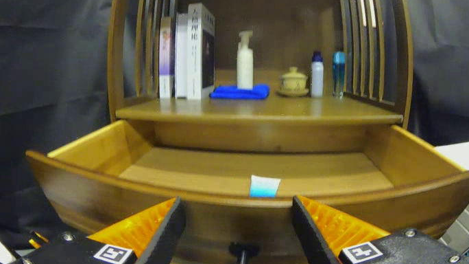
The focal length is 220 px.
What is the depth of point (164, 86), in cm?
55.9
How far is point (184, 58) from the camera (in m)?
0.533
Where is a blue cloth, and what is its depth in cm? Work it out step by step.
Location: (225, 92)
Endpoints: (212, 91), (269, 91)
Size in pixels = 269 - 212 = 57 px
Physical size ≈ 14.1 cm
Distance = focal length * physical size / size in pixels = 220 * 14.1 / 57 = 54.4 cm
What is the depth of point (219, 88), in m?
0.570
